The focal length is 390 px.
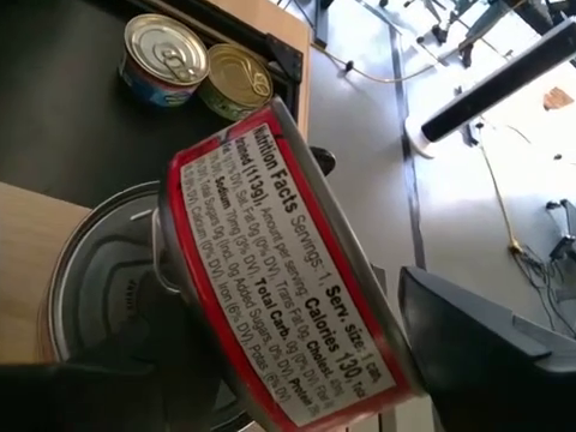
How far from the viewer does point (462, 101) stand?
2088 mm

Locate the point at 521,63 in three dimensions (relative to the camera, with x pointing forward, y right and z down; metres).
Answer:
(1.825, 1.095, -0.718)

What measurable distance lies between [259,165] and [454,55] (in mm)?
3716

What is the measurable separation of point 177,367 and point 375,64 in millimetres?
2662

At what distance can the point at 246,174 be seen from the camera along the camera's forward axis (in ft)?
0.270

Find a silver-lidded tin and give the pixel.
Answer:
(99, 288)

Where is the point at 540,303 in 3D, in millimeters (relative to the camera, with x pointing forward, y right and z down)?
(2394, 1553, 536)

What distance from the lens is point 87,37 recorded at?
387 mm

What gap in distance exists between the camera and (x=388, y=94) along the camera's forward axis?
7.947 ft

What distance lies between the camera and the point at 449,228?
86.16 inches

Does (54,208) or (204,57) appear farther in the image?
(204,57)

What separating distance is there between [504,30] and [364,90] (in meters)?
2.055

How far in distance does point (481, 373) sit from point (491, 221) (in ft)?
8.928

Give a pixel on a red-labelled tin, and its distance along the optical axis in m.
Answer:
[277,276], 0.076 m

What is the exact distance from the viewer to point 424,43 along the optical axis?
2997 millimetres

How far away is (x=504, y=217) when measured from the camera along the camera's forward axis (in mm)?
2586

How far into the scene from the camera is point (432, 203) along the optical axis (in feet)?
7.218

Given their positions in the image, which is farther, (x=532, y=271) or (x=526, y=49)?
(x=532, y=271)

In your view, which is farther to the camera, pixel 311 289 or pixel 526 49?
pixel 526 49
